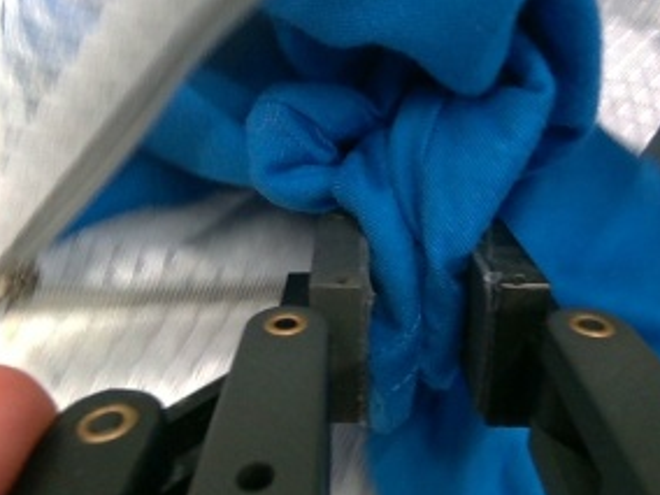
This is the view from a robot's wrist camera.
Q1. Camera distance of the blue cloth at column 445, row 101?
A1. 9.1 centimeters

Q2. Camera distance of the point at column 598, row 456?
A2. 5.3 centimeters

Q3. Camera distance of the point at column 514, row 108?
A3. 8.5 centimeters

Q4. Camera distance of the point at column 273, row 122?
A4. 9.8 centimeters

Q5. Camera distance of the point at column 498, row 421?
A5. 7.8 centimeters

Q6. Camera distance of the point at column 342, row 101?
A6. 10.0 centimeters

